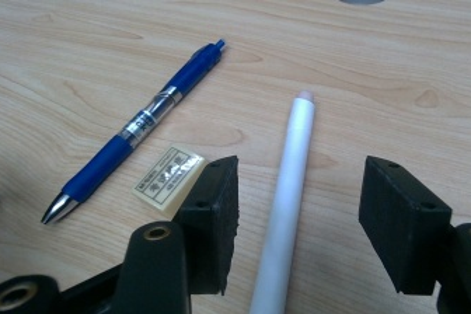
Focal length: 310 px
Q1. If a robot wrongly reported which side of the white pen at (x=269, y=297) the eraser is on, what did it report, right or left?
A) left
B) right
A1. B

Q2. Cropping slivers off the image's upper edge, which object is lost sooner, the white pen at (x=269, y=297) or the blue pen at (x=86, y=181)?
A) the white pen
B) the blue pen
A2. B

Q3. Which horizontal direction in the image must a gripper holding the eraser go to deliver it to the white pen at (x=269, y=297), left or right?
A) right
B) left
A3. A

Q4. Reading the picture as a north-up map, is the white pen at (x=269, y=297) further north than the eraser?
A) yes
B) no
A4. B

